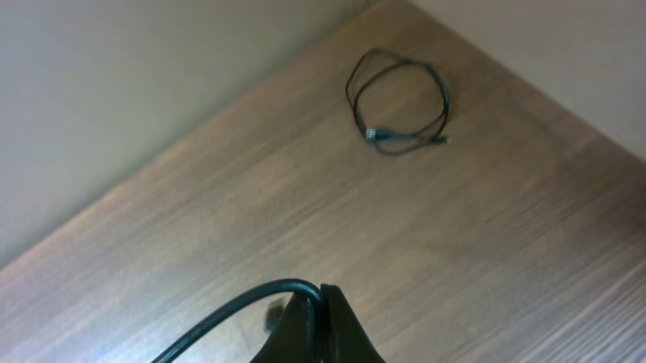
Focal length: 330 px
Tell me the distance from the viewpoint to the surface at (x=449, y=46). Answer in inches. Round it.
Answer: Approx. 19 in.
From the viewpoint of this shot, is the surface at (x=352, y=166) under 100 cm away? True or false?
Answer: True.
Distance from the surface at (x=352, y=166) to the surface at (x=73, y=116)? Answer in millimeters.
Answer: Approx. 377 mm.
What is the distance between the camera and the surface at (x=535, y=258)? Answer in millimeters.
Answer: Approx. 352 mm.
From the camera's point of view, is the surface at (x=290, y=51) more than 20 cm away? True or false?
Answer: True.
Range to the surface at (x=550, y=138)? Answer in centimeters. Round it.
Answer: Approx. 40 cm.
